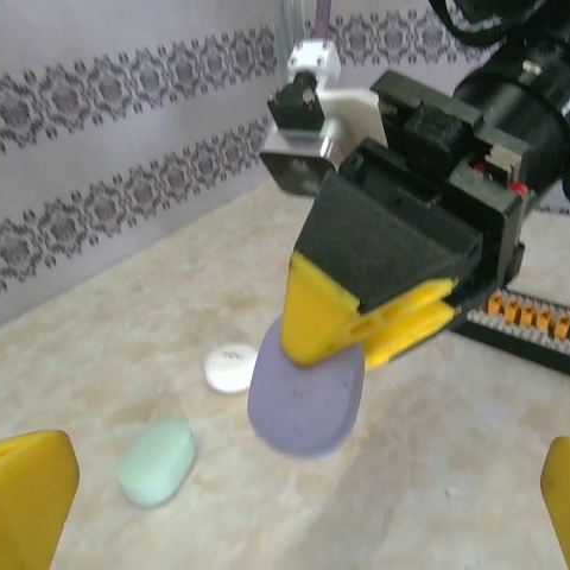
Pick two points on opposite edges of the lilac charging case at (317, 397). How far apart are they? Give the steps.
True span ≈ 4.2 cm
Edge pixels: (252, 377), (358, 410)
Span in pixels = √((358 - 252)² + (410 - 377)²) = 111 px
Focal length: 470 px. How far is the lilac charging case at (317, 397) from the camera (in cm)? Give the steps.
Distance = focal length × true span / span in pixels = 470 × 4.2 / 111 = 17.8 cm
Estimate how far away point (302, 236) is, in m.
0.17
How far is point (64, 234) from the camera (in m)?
0.55
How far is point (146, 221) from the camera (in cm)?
64.2
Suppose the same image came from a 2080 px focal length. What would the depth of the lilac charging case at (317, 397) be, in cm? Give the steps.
Distance = focal length × true span / span in pixels = 2080 × 4.2 / 111 = 78.7 cm
